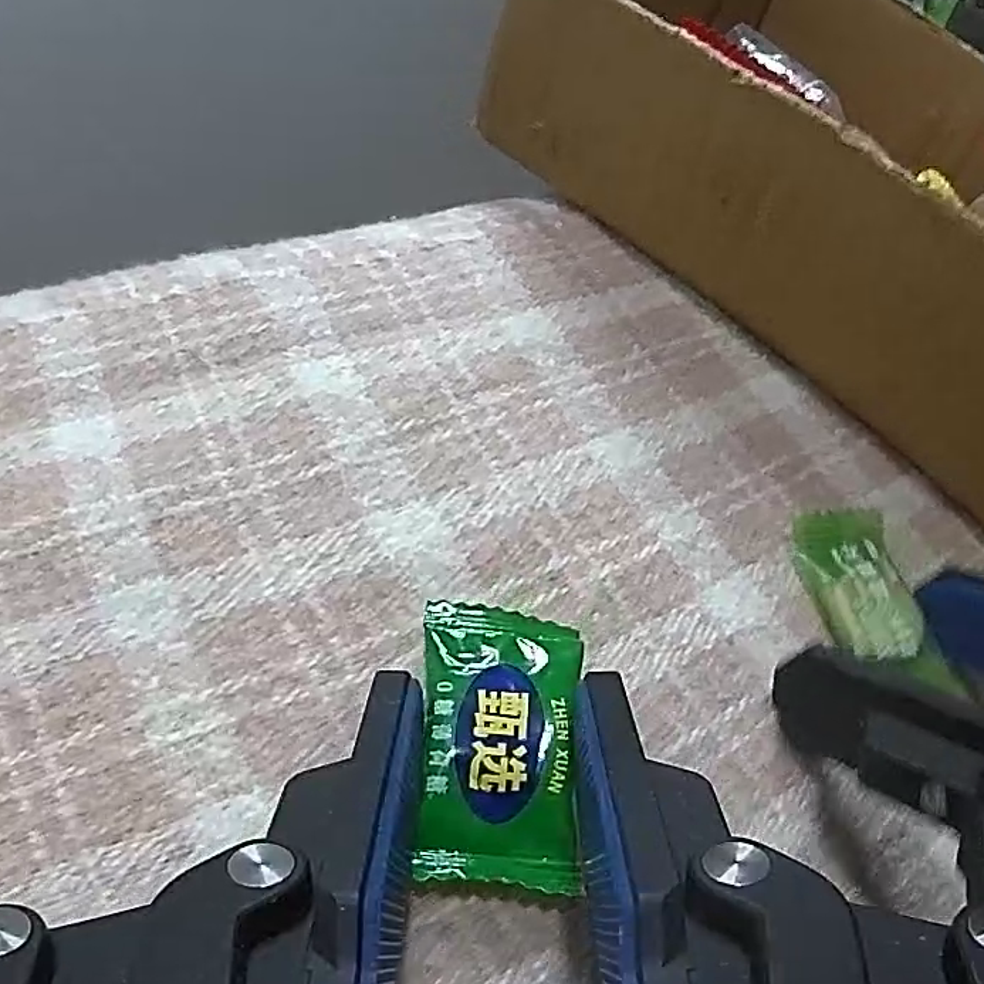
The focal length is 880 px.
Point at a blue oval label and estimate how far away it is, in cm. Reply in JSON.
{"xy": [501, 731], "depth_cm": 11.6}
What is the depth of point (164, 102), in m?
0.516
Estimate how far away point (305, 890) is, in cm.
7.6
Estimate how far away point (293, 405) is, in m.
0.159
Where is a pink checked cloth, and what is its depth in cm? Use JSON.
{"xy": [4, 604], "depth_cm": 11.8}
